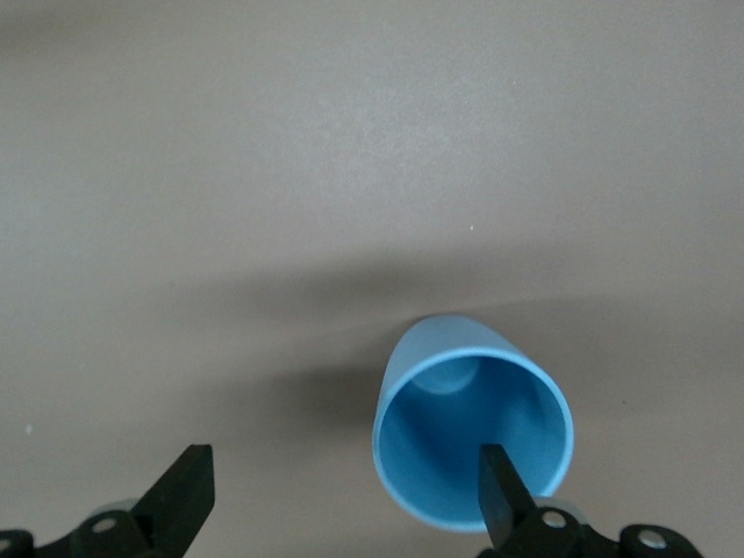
Would the gripper still be short of the blue cup at (460, 390) after advancing 70mm in the direction it points? (yes/no)
Yes
Check whether the end effector's approach axis comes within 30mm of the blue cup at (460, 390). (yes/no)
No
